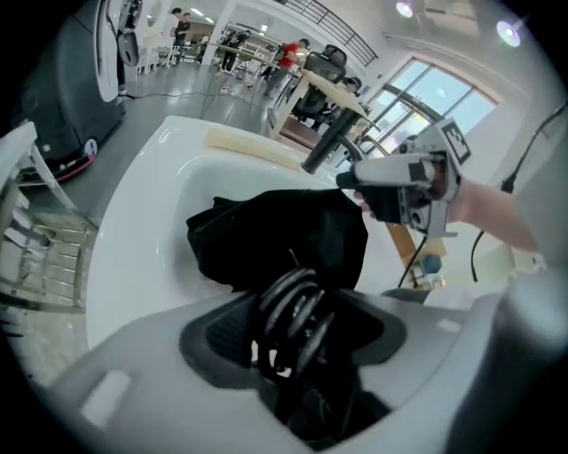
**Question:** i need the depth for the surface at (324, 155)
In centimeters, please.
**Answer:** It's about 31.0 centimeters away.

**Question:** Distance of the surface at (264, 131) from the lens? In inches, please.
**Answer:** 27.4 inches from the camera.

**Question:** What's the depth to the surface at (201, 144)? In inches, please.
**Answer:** I'd say 7.9 inches.

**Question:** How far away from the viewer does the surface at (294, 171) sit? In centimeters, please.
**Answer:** Somewhere near 31.4 centimeters.

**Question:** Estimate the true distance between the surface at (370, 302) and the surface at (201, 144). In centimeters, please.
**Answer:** Around 32.2 centimeters, point to point.

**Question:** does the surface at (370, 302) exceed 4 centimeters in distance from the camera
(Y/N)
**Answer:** Y

